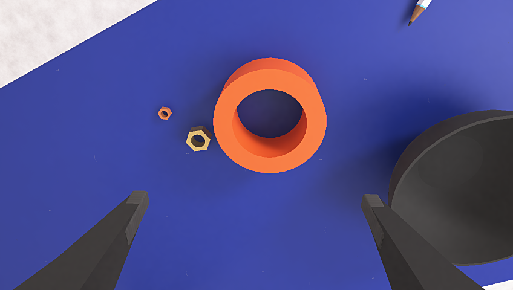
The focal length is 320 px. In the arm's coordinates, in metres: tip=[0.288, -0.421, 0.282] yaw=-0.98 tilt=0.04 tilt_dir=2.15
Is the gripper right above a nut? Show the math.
Nut: at (196, 144)
Spot straight below the gripper: (264, 77)
Gap right in the image ≈ -0.079 m
Gap up in the image ≈ -0.082 m
Image right, in the arm's axes = (cos(yaw), sin(yaw)) = (cos(-0.98), sin(-0.98)) = (0.557, -0.830)
Image up, in the arm's axes = (-sin(yaw), cos(yaw)) = (0.830, 0.557)
Move = gap right × image right + gap up × image up = -0.079 × (0.557, -0.830) + (-0.082) × (0.830, 0.557) = (-0.112, 0.020) m
New position = tip + move = (0.288, -0.421) + (-0.112, 0.020) = (0.176, -0.401) m
Length of the move = √((-0.112)² + 0.020²) = 0.114 m
Lined up (within 0.02 m)? 0.114 ≥ 0.02, so no
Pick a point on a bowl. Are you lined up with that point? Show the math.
Bowl: at (460, 186)
Spot straight below the gripper: (264, 77)
Gap right in the image ≈ 0.248 m
Gap up in the image ≈ -0.131 m
Image right, in the arm's axes = (cos(yaw), sin(yaw)) = (cos(-0.98), sin(-0.98)) = (0.557, -0.830)
Image up, in the arm's axes = (-sin(yaw), cos(yaw)) = (0.830, 0.557)
Move = gap right × image right + gap up × image up = 0.248 × (0.557, -0.830) + (-0.131) × (0.830, 0.557) = (0.029, -0.279) m
New position = tip + move = (0.288, -0.421) + (0.029, -0.279) = (0.317, -0.700) m
Length of the move = √(0.029² + (-0.279)²) = 0.281 m
Lined up (within 0.02 m)? 0.281 ≥ 0.02, so no
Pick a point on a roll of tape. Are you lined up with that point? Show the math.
Roll of tape: at (275, 148)
Spot straight below the gripper: (264, 77)
Gap right in the image ≈ 0.015 m
Gap up in the image ≈ -0.073 m
Image right, in the arm's axes = (cos(yaw), sin(yaw)) = (cos(-0.98), sin(-0.98)) = (0.557, -0.830)
Image up, in the arm's axes = (-sin(yaw), cos(yaw)) = (0.830, 0.557)
Move = gap right × image right + gap up × image up = 0.015 × (0.557, -0.830) + (-0.073) × (0.830, 0.557) = (-0.052, -0.053) m
New position = tip + move = (0.288, -0.421) + (-0.052, -0.053) = (0.236, -0.474) m
Length of the move = √((-0.052)² + (-0.053)²) = 0.074 m
Lined up (within 0.02 m)? 0.074 ≥ 0.02, so no
